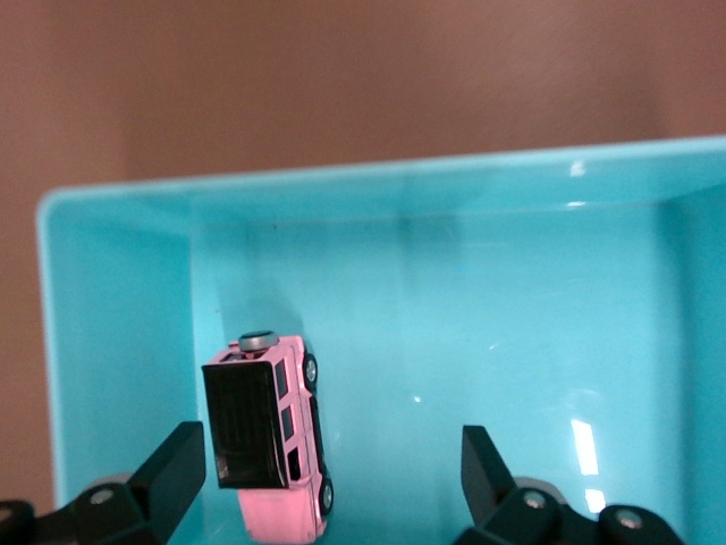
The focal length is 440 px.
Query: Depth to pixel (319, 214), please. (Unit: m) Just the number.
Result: 0.248
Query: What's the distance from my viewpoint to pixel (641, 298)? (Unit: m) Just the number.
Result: 0.222
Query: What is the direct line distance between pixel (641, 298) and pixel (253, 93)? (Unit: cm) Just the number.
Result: 24.4
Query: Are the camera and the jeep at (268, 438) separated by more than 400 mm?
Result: No.
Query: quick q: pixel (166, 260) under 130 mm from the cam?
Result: No.
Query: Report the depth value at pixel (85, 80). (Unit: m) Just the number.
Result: 0.286
